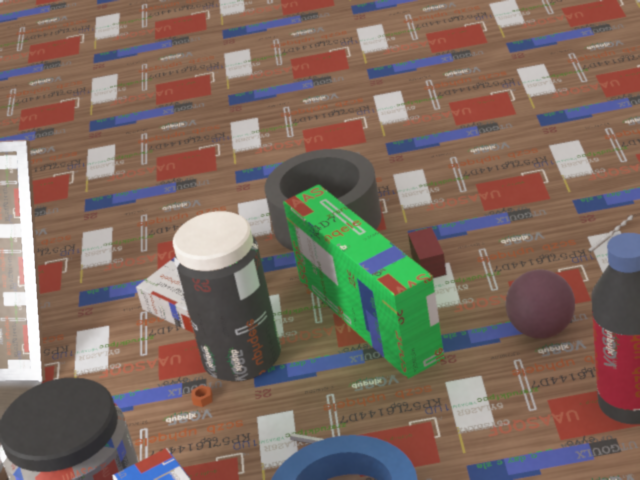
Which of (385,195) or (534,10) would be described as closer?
(385,195)

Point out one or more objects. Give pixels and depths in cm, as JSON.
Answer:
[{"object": "block", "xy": [427, 252], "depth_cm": 129.5}, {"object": "box", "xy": [365, 280], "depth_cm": 118.9}]

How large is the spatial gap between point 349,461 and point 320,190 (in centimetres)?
26.9

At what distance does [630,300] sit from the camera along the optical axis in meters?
1.057

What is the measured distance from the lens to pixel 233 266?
1.164 m

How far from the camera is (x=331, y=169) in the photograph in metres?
1.408

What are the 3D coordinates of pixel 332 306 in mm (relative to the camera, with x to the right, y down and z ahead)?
(11, 58, 1284)

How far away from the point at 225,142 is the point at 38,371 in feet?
1.260

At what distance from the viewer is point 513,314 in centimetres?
119.5

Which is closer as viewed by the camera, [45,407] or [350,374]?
[45,407]

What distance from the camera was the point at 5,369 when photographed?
126.3 cm

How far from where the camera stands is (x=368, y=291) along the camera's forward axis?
119.3 centimetres

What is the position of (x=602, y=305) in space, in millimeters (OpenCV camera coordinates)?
(206, 48, 1070)

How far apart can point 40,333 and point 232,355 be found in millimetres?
175

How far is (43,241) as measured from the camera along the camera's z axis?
1447 mm

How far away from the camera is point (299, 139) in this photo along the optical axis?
1524 mm

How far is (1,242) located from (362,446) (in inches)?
14.46

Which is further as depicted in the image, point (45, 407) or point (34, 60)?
point (34, 60)
